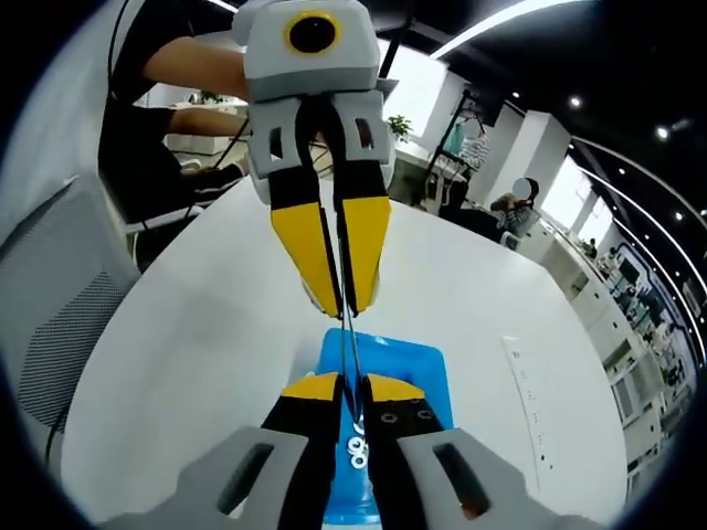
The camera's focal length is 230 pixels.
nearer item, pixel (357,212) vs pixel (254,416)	pixel (357,212)
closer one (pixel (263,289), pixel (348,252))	pixel (348,252)
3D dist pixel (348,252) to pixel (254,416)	0.176 m
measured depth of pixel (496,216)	1.757 m
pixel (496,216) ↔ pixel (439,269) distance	1.766 m
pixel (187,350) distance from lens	0.181 m
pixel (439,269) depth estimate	0.446 m
